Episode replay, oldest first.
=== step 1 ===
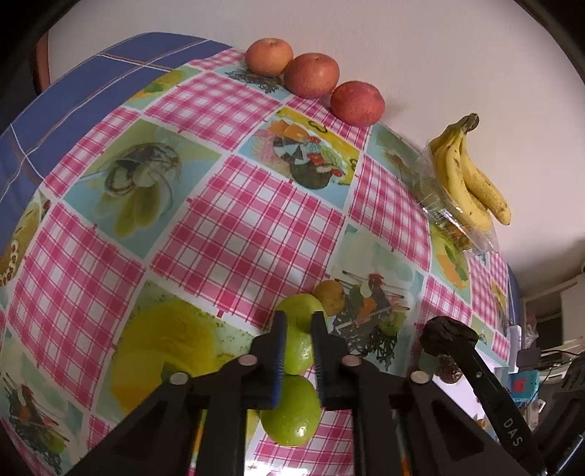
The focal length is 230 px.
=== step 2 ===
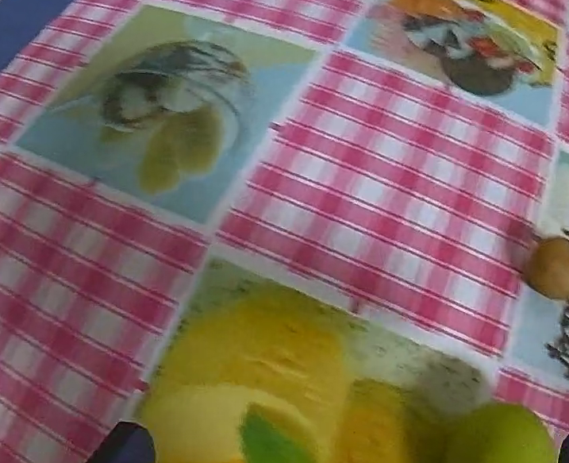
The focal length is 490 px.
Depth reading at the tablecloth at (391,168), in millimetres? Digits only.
200
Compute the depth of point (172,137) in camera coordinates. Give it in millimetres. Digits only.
205
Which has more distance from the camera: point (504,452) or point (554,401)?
point (554,401)
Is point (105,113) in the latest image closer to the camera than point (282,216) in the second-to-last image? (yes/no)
no
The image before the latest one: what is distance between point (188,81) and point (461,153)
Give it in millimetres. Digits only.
354
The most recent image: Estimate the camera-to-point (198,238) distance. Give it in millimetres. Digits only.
182
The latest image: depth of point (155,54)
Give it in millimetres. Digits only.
230
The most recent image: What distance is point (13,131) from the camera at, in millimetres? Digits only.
207
